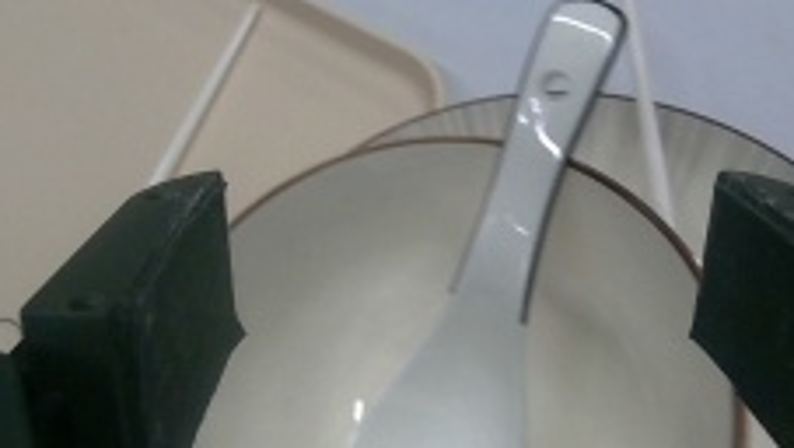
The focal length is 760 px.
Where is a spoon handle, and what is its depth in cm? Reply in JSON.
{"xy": [578, 40], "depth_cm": 15.6}
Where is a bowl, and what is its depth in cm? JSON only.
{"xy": [348, 246], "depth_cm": 17.9}
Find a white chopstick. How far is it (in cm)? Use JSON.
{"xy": [208, 96], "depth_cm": 29.0}
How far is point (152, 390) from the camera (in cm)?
7.6
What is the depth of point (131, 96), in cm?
30.0
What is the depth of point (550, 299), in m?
0.171
